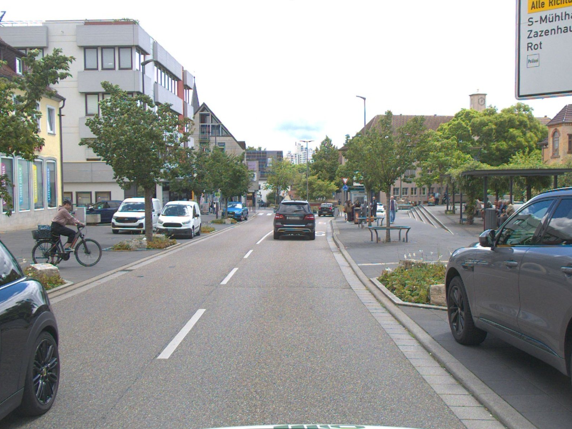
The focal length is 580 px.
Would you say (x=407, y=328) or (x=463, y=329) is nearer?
(x=463, y=329)

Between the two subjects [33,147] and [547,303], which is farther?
[33,147]

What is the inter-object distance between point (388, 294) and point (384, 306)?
3.01ft

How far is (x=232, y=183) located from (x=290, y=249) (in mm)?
26484

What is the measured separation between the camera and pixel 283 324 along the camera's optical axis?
785 centimetres

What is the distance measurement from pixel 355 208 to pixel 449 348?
32.9m

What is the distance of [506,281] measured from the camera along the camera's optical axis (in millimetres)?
5315

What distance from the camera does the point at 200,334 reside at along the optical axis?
709 cm

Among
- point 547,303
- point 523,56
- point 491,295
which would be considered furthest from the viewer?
point 523,56

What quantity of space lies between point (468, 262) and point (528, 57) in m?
3.43

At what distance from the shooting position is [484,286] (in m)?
5.92

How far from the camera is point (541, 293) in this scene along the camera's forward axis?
459 centimetres

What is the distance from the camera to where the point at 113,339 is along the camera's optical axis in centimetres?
690

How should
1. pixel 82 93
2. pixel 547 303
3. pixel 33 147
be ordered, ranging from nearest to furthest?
pixel 547 303 < pixel 33 147 < pixel 82 93

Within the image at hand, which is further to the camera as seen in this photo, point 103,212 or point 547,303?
point 103,212

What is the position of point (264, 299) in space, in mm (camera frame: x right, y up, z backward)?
(-372, -1368, -9721)

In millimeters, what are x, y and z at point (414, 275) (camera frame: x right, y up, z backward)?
(2415, -1093, -10863)

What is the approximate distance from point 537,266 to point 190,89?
222ft

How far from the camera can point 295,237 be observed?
27815 millimetres

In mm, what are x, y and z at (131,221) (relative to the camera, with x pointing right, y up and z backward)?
(-7913, -323, -29677)

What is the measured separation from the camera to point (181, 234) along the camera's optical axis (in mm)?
26969

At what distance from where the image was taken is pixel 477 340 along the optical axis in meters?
6.44

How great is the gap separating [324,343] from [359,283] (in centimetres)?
535
